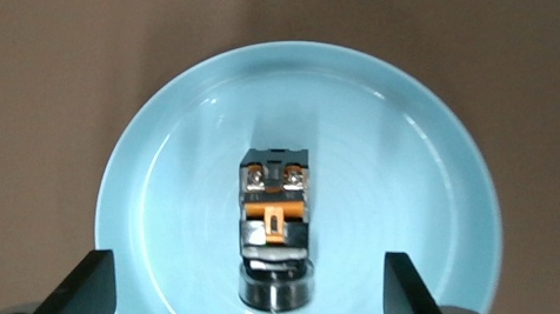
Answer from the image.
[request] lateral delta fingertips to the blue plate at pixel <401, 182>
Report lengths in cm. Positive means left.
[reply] -6.9
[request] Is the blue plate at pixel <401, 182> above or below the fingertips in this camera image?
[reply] above
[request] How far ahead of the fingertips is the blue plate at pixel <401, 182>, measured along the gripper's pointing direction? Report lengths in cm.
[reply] 5.5
